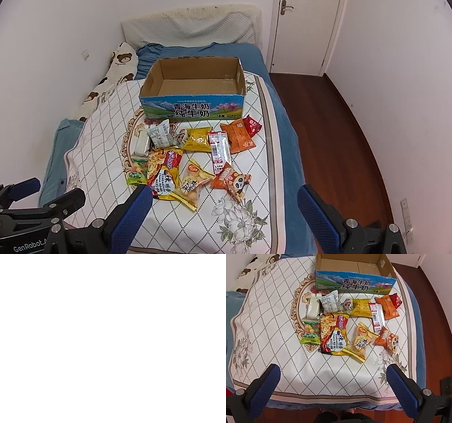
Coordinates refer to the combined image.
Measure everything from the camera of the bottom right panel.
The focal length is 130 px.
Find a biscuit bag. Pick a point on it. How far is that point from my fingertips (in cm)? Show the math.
Where the fingertips would meet: pixel (331, 360), depth ≈ 13.1 cm
Biscuit bag: pixel (361, 340), depth ≈ 35.7 cm
Forward = object depth - fingertip depth = 35.7 - 13.1 = 22.6 cm
Right of the fingertips ≈ 8.2 cm
Down from the fingertips ≈ 0.3 cm
Straight-line distance = sqrt(forward^2 + right^2 + down^2) = sqrt(22.6^2 + 8.2^2 + 0.3^2) = 24.0 cm
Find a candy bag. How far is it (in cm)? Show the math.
Pixel: (310, 334)
Edges: (310, 343), (312, 320)
Apparent size = sqrt((312 - 310)^2 + (343 - 320)^2) = 23 px
Actual size ≈ 7.0 cm
Depth = focal length * actual size / apparent size = 130 * 7.0 / 23 = 39.6 cm
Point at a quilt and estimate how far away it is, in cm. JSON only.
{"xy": [268, 310], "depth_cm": 39.7}
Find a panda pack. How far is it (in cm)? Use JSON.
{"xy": [388, 339], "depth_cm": 34.9}
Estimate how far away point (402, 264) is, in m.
1.889
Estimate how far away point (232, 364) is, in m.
0.379
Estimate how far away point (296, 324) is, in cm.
38.0
